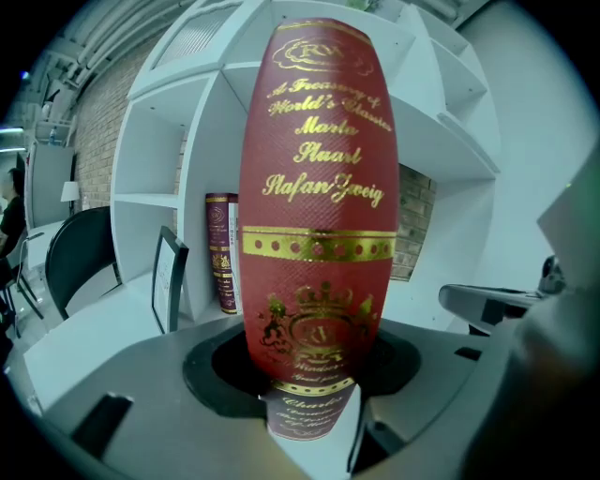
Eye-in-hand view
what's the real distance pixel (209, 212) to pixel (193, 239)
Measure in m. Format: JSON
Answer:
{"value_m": 0.060}
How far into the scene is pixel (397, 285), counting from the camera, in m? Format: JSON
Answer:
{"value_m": 0.504}
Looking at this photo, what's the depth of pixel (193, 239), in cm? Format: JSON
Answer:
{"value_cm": 22.9}
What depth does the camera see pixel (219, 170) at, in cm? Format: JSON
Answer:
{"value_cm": 26.7}
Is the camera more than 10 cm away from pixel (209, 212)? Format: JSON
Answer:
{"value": true}
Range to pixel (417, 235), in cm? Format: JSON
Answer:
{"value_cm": 52.2}
